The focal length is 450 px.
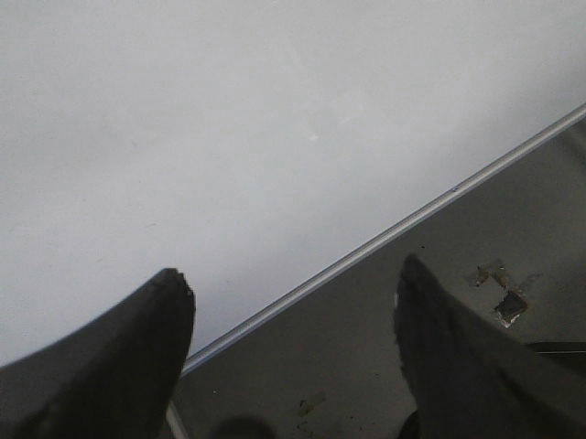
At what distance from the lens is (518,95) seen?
43.8 cm

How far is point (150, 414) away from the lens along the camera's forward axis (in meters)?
0.091

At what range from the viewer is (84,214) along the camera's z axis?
0.330 metres

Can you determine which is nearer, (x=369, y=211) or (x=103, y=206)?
(x=103, y=206)

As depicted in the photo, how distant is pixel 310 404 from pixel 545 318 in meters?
0.549

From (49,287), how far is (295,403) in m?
0.742

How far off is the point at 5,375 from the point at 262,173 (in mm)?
312

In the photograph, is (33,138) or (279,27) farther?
(279,27)

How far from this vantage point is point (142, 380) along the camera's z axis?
8.6 centimetres

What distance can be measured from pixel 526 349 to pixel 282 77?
290 millimetres

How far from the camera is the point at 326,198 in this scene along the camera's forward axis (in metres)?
0.413

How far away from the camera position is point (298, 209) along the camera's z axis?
40.7cm

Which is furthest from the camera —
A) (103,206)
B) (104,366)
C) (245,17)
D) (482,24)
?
(482,24)

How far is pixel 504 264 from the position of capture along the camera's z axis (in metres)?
1.047

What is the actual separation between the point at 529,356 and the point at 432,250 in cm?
102.6

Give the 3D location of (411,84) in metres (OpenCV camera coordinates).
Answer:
(0.100, -0.099, 0.385)

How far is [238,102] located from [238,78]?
0.060 ft

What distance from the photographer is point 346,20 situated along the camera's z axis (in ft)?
1.100

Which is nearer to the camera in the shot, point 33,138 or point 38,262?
point 33,138

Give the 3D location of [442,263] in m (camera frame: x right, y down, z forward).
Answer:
(0.345, 0.146, 1.050)

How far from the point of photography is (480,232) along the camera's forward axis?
42.16 inches

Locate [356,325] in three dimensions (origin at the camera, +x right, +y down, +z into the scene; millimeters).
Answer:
(139, 275, 1000)

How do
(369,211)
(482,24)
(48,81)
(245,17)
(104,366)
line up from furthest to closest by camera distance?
(369,211)
(482,24)
(245,17)
(48,81)
(104,366)
